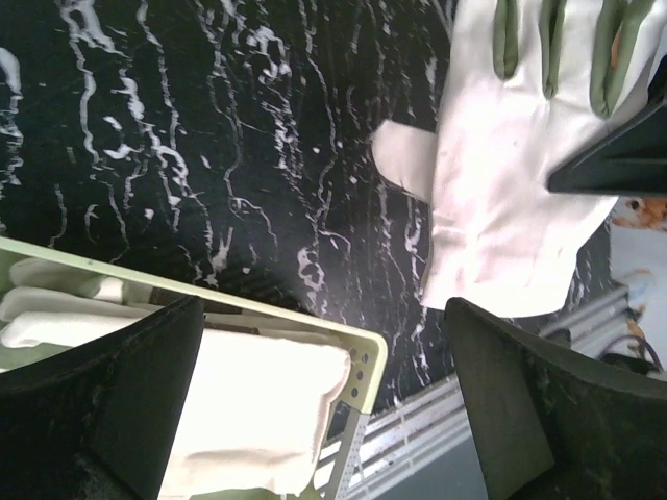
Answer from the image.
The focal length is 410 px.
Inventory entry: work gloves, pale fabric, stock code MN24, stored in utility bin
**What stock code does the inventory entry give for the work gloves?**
MN24

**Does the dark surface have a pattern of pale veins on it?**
Yes, pale veins run across the dark surface.

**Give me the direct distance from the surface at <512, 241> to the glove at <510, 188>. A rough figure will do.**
4 centimeters

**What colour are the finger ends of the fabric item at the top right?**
They are green.

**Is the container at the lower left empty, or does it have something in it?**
It has pale fabric items in it.

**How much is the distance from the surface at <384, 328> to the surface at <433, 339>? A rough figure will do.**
8 centimeters

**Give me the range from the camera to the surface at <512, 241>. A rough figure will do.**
30 centimeters

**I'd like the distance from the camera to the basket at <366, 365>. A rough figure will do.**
34 centimeters

